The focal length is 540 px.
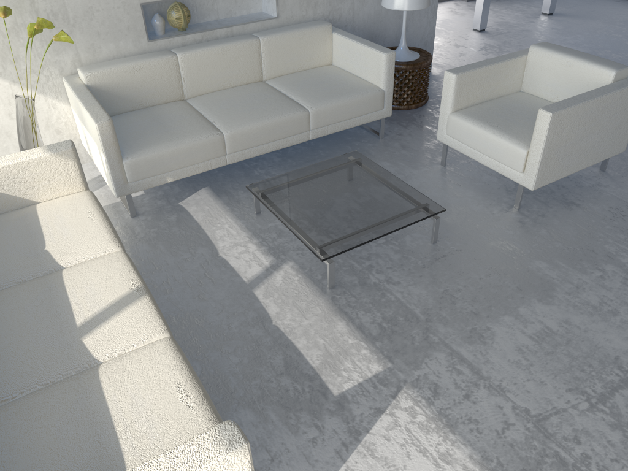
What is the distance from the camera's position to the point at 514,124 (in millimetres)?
3012

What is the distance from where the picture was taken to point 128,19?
330cm

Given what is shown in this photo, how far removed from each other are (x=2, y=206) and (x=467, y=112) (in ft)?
8.11

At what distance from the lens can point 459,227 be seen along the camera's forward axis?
290 cm

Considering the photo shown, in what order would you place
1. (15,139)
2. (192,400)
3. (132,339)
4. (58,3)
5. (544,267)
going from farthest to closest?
(15,139)
(58,3)
(544,267)
(132,339)
(192,400)

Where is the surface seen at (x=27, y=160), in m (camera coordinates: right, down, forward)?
(-1.26, -0.33, 2.40)

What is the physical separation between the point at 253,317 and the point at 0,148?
2.05 metres

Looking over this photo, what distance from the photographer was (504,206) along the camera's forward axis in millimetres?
3042

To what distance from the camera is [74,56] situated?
3.24 meters

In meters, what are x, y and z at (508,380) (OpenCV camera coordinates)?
(0.74, 0.55, 2.08)

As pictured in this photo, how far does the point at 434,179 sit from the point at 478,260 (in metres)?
0.78

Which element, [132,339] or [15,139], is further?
[15,139]

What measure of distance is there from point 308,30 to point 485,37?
8.73ft

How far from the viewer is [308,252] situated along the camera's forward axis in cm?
275

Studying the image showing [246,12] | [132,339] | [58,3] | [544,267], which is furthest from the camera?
[246,12]

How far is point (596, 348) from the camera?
2.20 meters

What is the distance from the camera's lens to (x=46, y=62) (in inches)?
125

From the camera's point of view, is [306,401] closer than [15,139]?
Yes

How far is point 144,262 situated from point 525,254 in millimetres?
1896

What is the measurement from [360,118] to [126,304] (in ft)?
7.06

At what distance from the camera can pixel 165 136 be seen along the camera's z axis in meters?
3.01

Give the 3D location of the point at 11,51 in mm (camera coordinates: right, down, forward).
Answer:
(-1697, -1035, 3055)

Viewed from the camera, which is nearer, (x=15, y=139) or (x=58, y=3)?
(x=58, y=3)
